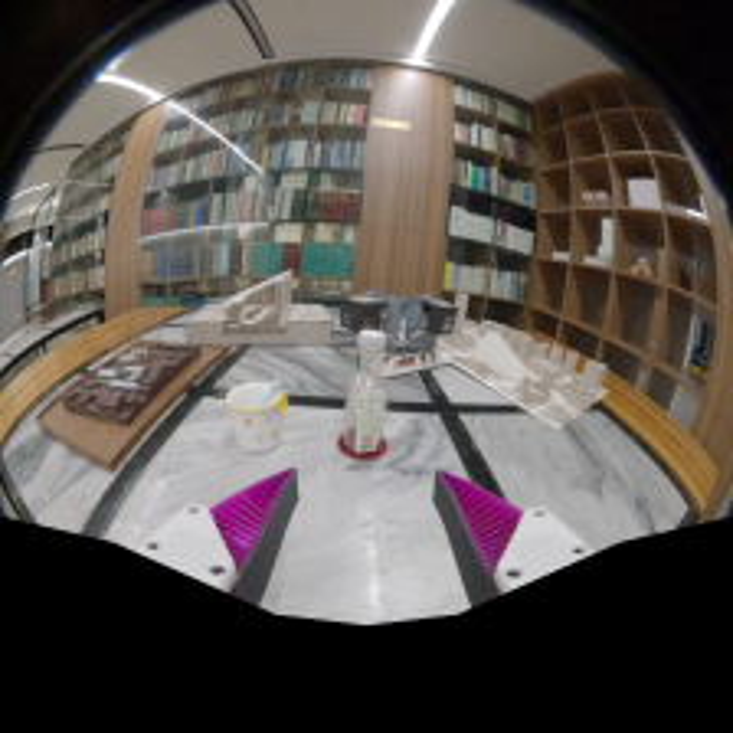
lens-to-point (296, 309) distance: 1.17 meters.
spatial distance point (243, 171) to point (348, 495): 2.64 meters.
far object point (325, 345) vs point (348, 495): Point (325, 345).
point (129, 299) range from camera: 2.20 meters.
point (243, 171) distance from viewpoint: 1.90 meters.
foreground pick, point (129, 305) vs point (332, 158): Point (332, 158).
